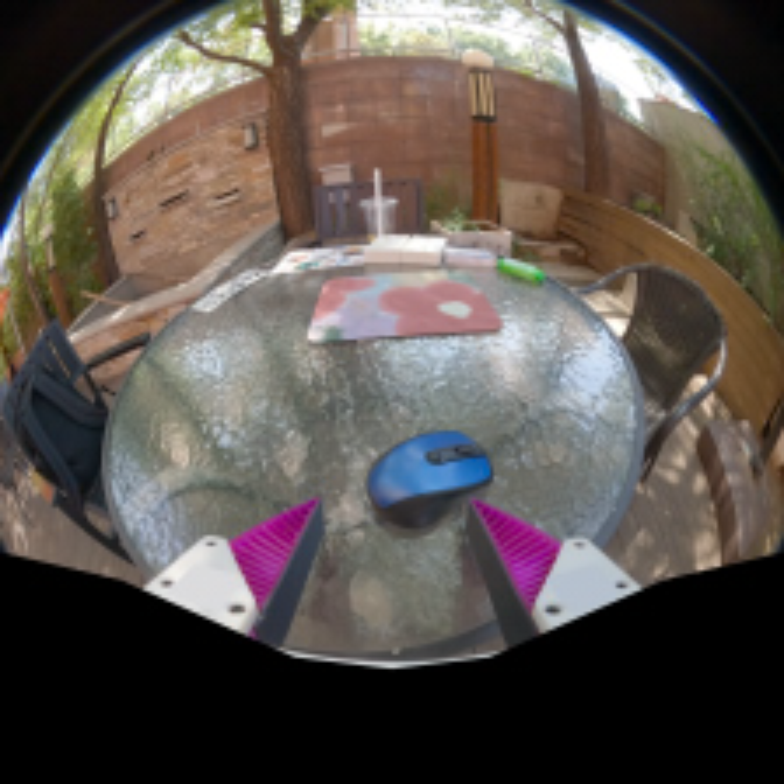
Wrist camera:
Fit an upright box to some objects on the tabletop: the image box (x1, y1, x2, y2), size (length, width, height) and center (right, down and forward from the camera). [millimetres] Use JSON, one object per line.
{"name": "blue computer mouse", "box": [368, 430, 494, 532], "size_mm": [88, 53, 27], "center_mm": [26, 62, 210]}

